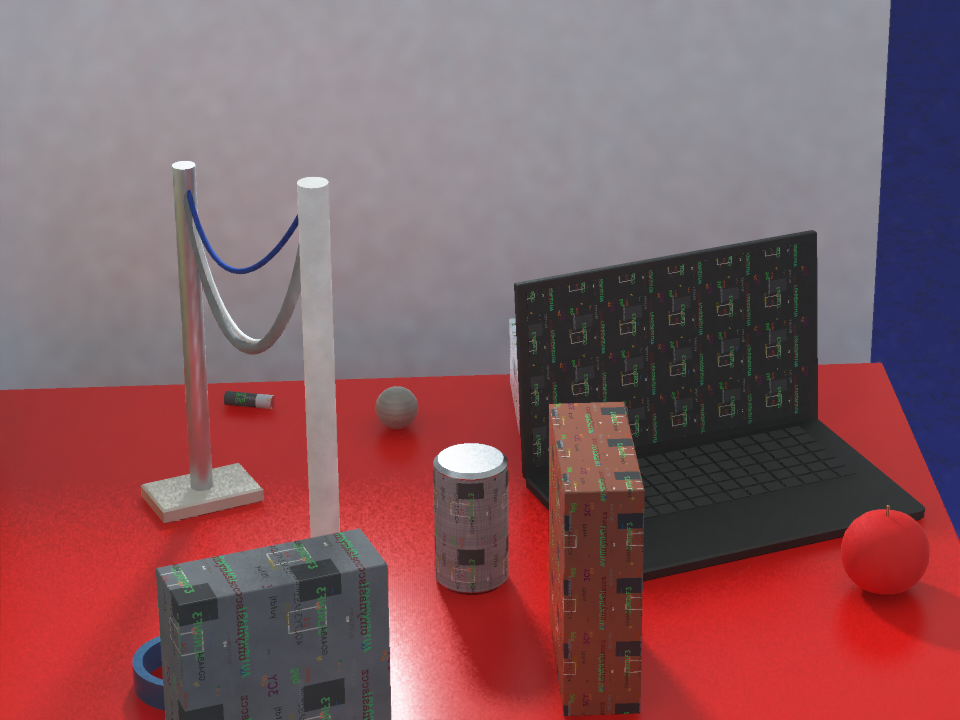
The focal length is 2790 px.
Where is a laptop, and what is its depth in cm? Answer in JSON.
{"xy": [702, 397], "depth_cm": 271.9}
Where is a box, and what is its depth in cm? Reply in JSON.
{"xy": [595, 558], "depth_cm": 224.3}
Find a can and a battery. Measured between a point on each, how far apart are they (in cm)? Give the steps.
Can: pixel (471, 518), depth ≈ 245.1 cm
Battery: pixel (249, 400), depth ≈ 283.0 cm
Gap across the image ≈ 24.6 cm
Depth gap = 283.0 - 245.1 = 37.9 cm
Straight-line distance = √(gap across the image² + depth gap²) = √(24.6² + 37.9²) = 45.2 cm
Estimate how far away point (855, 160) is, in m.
2.94
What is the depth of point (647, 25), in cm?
286.8
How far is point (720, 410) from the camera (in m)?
2.73
